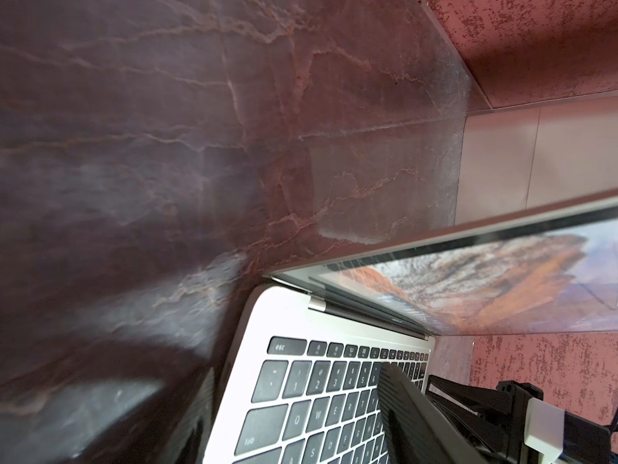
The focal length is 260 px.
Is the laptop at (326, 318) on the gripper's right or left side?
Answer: right
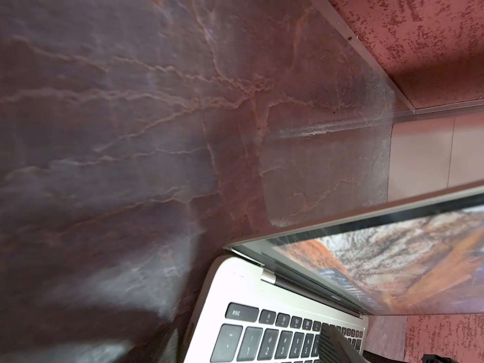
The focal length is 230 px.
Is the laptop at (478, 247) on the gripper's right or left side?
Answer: right
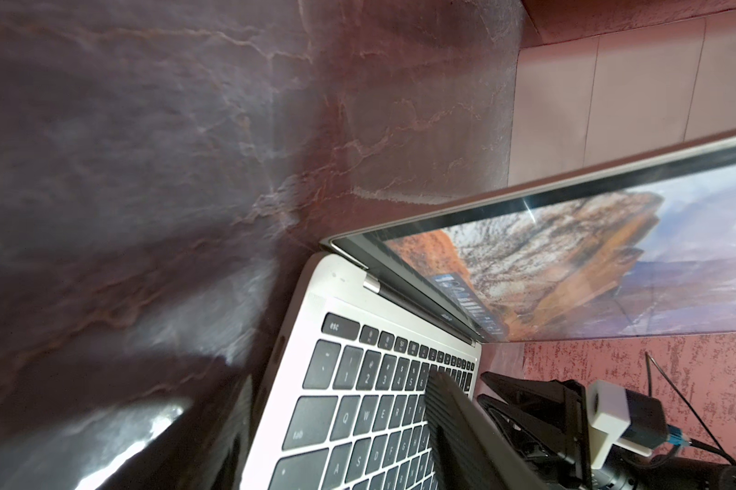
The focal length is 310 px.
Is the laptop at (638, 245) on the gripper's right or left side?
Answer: right
